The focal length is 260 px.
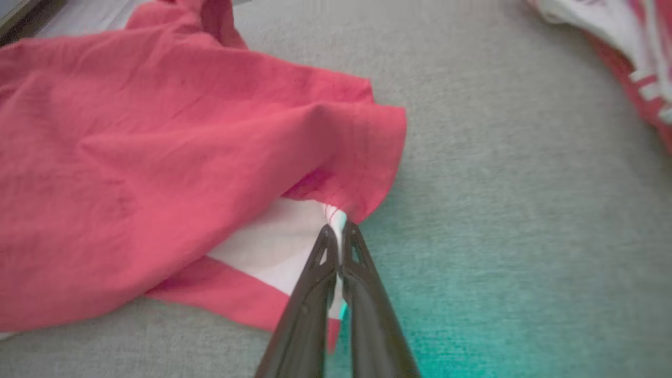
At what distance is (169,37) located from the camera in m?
0.13

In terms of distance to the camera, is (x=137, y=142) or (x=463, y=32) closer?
(x=137, y=142)

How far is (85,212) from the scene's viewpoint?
0.12m

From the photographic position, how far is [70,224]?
0.367ft

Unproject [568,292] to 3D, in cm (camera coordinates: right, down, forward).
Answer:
(8.7, 3.1, 9.3)

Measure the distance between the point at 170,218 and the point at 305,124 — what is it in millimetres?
71

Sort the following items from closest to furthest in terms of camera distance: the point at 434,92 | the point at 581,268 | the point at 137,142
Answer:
the point at 581,268, the point at 137,142, the point at 434,92

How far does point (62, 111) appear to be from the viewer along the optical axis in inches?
5.35

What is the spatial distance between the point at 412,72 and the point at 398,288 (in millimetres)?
123

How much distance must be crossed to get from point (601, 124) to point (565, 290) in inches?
3.32

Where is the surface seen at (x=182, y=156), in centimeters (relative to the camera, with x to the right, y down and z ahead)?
(-6.4, -2.3, 10.7)

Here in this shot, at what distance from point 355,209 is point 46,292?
13.5 centimetres

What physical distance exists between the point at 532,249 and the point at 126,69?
0.21m

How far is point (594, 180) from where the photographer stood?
10.6 centimetres

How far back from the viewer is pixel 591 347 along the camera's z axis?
0.281ft

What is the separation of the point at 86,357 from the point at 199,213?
0.09 metres

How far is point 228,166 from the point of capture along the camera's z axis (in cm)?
10.0

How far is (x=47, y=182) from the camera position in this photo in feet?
0.38

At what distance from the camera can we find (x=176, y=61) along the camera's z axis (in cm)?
13.0

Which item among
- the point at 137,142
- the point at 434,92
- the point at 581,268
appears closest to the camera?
the point at 581,268

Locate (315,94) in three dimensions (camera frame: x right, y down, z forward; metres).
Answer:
(-0.011, -0.060, 0.134)

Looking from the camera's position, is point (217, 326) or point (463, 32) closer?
point (217, 326)
